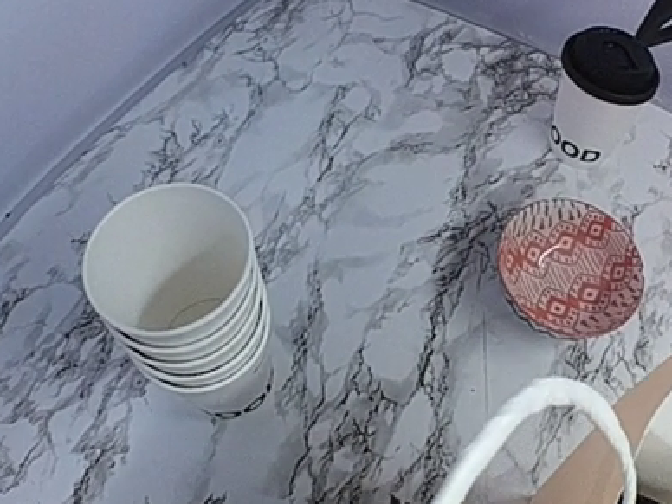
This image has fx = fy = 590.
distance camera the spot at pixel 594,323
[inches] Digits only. 16.4
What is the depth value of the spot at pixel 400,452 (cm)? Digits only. 39.5
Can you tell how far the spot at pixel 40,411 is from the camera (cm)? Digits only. 41.6
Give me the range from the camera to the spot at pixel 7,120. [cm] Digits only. 47.9
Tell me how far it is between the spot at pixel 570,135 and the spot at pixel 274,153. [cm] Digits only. 27.3
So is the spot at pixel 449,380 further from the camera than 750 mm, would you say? No.
